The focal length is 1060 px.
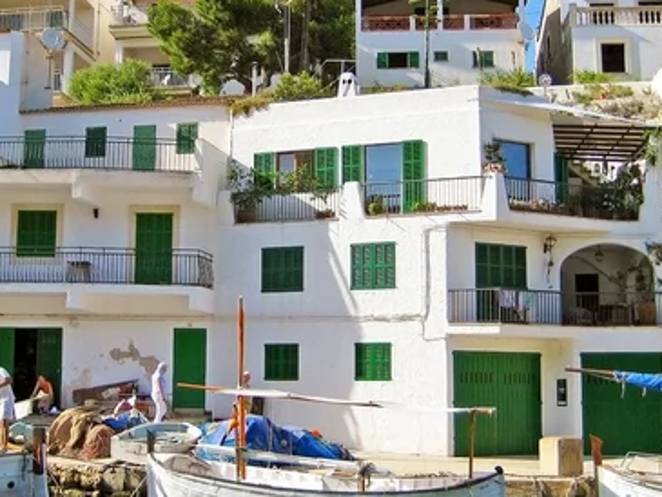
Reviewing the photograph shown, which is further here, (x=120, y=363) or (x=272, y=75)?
(x=272, y=75)

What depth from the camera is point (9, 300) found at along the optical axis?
29170 mm

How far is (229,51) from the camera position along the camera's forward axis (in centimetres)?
4105

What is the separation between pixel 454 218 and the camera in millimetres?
27081

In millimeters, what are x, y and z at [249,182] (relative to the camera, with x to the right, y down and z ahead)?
(-2320, -1881, 29967)

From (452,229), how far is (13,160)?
43.4 feet

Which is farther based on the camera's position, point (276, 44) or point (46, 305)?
point (276, 44)

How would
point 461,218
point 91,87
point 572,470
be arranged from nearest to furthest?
point 572,470
point 461,218
point 91,87

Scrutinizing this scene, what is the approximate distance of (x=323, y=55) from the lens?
45.3 meters

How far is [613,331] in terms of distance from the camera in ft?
89.9

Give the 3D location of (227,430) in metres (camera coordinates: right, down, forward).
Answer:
(-2.25, 3.96, 23.08)

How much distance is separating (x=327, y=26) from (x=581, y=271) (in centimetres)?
1877

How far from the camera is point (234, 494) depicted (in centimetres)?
2086

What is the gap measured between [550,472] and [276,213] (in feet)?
34.9

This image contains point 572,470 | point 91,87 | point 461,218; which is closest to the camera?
point 572,470

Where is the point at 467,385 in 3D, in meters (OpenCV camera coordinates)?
(3.42, 3.45, 27.10)

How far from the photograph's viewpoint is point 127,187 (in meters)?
29.1

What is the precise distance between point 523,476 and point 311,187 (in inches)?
405

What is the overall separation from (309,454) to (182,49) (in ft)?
72.9

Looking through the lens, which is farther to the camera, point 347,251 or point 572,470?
point 347,251

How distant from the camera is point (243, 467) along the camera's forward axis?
21382 mm

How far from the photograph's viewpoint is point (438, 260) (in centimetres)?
2706

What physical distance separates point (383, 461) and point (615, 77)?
20515 mm
